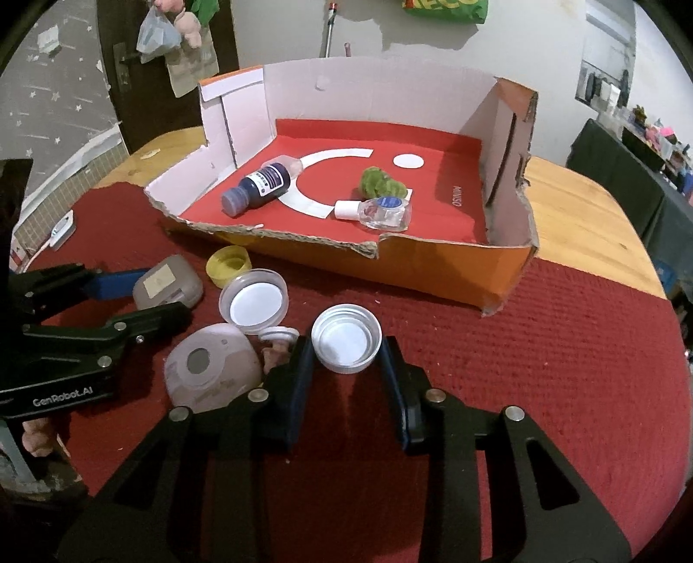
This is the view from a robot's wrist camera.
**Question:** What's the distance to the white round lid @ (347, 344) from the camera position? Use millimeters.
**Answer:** 120 mm

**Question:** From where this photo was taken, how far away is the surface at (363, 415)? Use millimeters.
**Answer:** 112 mm

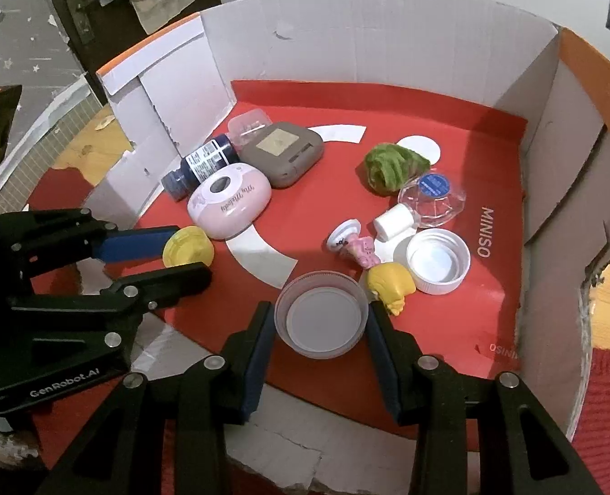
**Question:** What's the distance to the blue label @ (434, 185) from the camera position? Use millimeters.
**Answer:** 137 mm

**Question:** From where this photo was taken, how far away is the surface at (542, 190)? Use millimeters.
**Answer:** 115 mm

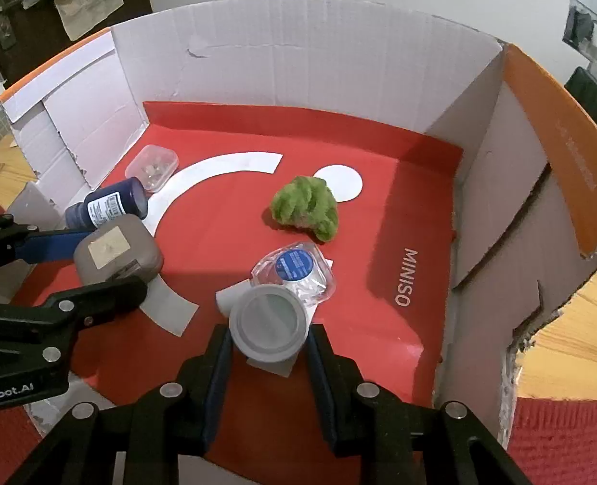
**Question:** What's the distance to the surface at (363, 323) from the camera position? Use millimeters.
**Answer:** 133 mm

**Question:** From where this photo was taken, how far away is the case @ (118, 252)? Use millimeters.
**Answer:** 135 mm

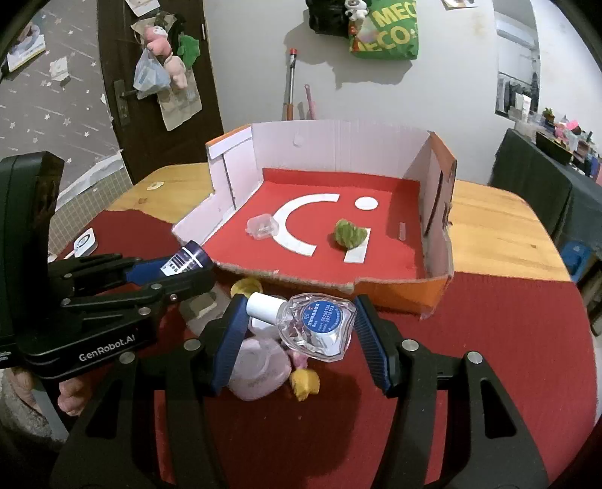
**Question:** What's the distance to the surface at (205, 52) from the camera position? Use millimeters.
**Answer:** 1088 mm

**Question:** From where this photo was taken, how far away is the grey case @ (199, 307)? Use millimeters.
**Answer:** 191 mm

